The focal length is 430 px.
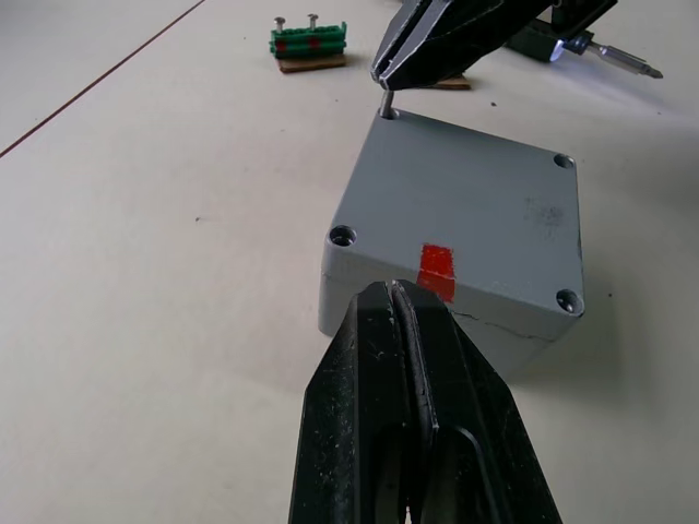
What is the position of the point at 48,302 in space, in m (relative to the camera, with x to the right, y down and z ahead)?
(-0.117, 0.016, 0.165)

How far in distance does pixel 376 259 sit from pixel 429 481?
0.224ft

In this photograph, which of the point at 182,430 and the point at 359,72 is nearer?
the point at 182,430

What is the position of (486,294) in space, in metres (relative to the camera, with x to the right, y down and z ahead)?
(0.038, 0.009, 0.121)

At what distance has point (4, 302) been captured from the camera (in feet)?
0.536

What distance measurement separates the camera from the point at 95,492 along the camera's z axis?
13.3 centimetres

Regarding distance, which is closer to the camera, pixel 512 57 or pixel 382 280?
pixel 382 280

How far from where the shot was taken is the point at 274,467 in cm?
14.2

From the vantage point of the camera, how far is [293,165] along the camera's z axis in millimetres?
221

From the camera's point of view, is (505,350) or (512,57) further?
(512,57)

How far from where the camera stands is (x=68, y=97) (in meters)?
0.233

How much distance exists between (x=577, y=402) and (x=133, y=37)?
1.049 feet

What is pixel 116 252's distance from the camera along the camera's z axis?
0.181 meters

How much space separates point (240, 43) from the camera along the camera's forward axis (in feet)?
0.914

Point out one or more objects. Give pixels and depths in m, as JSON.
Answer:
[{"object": "box", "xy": [459, 235], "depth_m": 0.131}]

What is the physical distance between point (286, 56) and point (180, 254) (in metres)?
0.151

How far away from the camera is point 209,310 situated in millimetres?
170

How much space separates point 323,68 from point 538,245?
0.645ft
